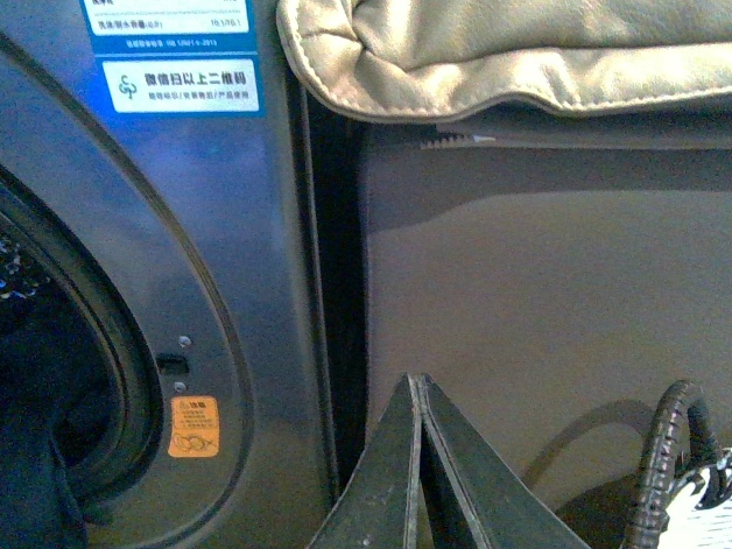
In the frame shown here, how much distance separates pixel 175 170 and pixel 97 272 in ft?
0.302

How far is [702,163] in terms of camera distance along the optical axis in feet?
0.708

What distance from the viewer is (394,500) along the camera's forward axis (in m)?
0.061

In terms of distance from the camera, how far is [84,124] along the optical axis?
0.675ft

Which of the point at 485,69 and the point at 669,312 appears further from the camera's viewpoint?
the point at 669,312

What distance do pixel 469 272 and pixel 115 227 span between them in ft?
0.610

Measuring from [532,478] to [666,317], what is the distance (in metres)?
0.153

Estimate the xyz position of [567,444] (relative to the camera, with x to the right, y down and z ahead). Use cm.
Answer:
(13.7, 11.6, 31.3)

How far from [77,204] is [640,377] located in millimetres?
330

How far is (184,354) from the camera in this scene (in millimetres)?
281

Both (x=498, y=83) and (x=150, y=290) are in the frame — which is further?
(x=150, y=290)

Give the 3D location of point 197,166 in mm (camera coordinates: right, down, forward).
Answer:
(-77, -49, 211)

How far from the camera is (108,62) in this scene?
7.41 inches

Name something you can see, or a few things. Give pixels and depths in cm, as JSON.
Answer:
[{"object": "brown cabinet", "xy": [541, 310], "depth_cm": 26.1}, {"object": "beige cushion", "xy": [506, 53], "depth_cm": 18.2}, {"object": "washer", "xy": [226, 284], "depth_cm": 24.8}, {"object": "dark basket handle", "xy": [673, 459], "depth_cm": 18.2}]

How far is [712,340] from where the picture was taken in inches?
10.35

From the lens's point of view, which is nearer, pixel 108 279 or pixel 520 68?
pixel 520 68

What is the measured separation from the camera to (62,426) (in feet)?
1.272

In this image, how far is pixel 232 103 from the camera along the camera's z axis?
0.634 ft
